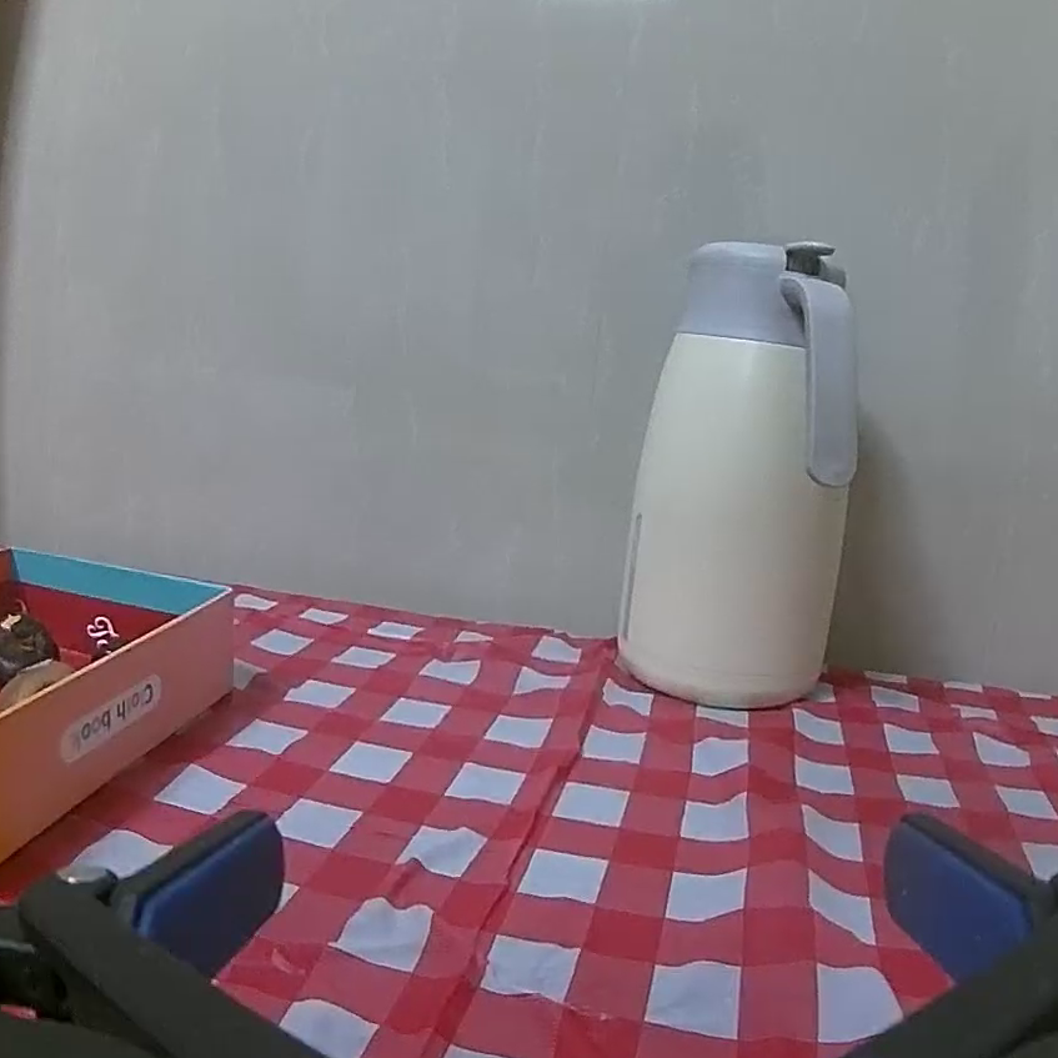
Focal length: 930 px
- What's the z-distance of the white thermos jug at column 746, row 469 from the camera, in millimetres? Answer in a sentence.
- From the viewpoint of this photo, the white thermos jug at column 746, row 469 is 504 mm away.
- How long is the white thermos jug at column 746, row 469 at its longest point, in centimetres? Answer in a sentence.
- From one end to the other, the white thermos jug at column 746, row 469 is roughly 26.2 cm.
